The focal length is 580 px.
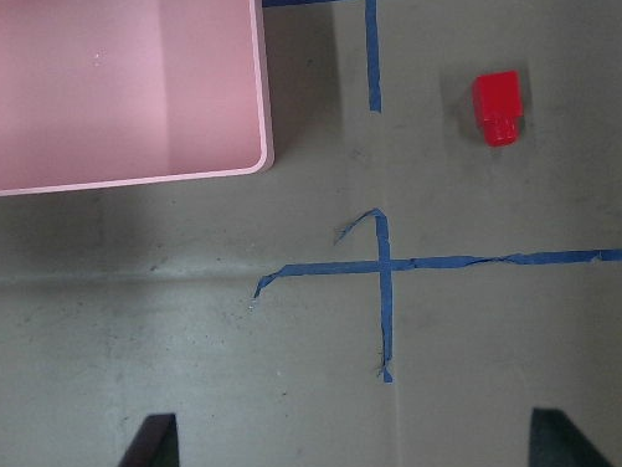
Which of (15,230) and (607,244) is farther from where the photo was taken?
(15,230)

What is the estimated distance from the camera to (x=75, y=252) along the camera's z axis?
0.53m

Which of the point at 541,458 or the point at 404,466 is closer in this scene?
the point at 541,458

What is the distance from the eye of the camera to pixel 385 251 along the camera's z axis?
0.50m

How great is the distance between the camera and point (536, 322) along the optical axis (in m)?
0.49

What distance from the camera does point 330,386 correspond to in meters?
0.51

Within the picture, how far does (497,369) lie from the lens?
499mm

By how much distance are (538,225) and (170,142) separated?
1.075 ft

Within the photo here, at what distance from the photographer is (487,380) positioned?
500mm

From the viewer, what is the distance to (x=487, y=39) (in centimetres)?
48.8

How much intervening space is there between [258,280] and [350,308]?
8.5 cm

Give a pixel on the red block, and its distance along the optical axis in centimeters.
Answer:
[495,106], 45.8 centimeters

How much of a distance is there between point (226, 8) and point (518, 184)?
296mm

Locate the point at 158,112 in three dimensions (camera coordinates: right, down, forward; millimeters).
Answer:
(-137, -109, 514)

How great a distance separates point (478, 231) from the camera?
1.626ft

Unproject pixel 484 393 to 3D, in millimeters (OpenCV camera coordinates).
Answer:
(149, 137, 501)

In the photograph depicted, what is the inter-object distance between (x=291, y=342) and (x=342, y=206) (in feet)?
0.42
